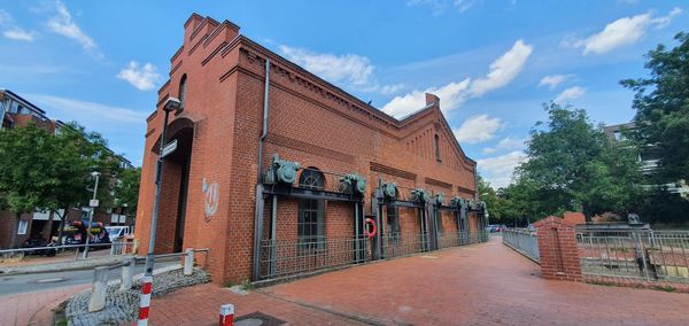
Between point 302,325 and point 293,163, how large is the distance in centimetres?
515

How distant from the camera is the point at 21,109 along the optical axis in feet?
93.6

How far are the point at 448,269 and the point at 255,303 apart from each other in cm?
636

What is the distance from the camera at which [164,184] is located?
41.0ft

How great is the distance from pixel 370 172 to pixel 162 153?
9.45m

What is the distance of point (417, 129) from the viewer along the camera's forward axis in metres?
18.6

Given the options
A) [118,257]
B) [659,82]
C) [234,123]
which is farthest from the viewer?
[659,82]

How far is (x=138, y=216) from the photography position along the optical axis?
14.1m

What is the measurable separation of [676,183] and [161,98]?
33776 millimetres

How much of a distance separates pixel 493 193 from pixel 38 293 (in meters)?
61.2

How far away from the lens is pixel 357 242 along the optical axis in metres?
11.3

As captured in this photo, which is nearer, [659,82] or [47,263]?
[47,263]

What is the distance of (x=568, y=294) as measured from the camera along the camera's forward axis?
6.20 m

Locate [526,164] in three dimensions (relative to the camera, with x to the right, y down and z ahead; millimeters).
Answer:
(16498, 156, 28125)

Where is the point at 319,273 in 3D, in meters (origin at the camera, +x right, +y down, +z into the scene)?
(-0.76, 3.40, 9.52)

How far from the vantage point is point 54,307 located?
6.40 meters

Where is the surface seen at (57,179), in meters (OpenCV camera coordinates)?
(-16.61, 0.97, 17.98)

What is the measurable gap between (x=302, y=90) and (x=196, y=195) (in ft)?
16.5

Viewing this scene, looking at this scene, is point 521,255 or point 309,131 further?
point 521,255

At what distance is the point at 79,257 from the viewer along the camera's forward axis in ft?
55.2

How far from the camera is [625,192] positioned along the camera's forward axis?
22.5 metres

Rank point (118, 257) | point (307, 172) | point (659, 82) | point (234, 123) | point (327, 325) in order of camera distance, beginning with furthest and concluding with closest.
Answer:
point (659, 82) → point (118, 257) → point (307, 172) → point (234, 123) → point (327, 325)

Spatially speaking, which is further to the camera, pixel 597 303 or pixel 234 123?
pixel 234 123
